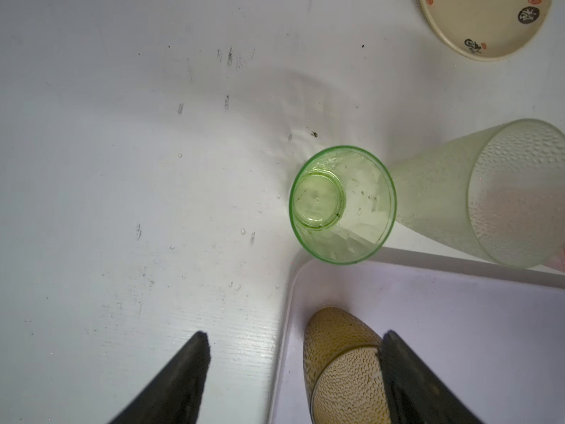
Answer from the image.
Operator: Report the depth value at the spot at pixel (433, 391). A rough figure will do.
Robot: 6 centimeters.
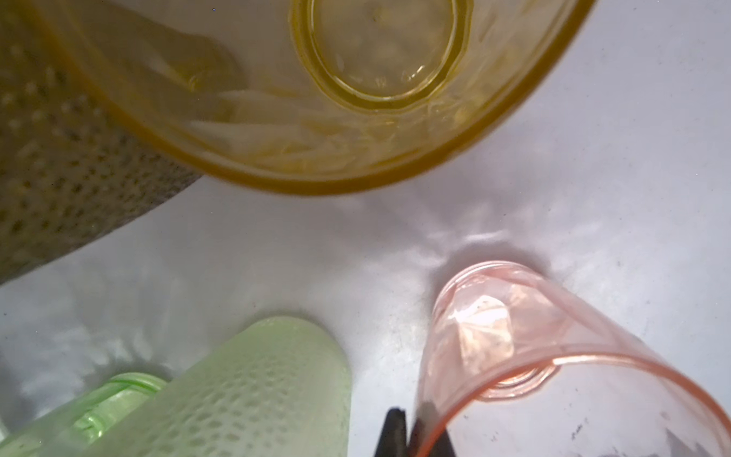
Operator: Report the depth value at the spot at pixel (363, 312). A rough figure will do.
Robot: 16 centimeters.
